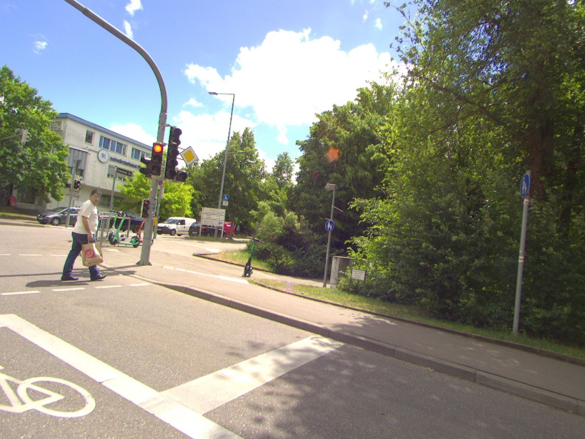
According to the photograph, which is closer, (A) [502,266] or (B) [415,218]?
(A) [502,266]

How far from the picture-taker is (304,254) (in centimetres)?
2119

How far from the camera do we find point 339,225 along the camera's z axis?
22.1 meters

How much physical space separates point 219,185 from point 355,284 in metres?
17.0

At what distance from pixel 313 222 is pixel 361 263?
9906mm

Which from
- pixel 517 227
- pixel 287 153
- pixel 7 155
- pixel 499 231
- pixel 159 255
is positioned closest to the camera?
pixel 517 227

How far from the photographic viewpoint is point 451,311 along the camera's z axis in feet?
26.3

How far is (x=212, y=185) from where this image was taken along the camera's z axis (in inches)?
1061

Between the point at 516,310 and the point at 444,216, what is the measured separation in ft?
7.58

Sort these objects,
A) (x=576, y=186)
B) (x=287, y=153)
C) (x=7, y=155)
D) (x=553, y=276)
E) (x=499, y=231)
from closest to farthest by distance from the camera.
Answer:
(x=553, y=276) < (x=499, y=231) < (x=576, y=186) < (x=7, y=155) < (x=287, y=153)

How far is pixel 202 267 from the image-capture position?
11549mm

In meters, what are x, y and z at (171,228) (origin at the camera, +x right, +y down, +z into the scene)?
(-11.18, 0.83, 33.49)

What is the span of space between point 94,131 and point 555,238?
4499cm

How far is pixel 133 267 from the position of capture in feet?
29.6

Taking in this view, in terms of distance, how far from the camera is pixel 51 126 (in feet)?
128

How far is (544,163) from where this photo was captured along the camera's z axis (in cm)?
882

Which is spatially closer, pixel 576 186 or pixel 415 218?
pixel 415 218

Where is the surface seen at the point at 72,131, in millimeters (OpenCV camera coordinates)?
(-23331, -8927, 38876)

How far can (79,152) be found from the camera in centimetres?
3896

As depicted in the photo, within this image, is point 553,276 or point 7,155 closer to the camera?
point 553,276

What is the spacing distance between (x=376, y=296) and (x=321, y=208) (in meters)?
12.0

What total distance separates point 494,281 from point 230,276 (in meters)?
7.16

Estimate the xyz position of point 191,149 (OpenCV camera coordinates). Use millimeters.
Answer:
(-2854, -1909, 10312)
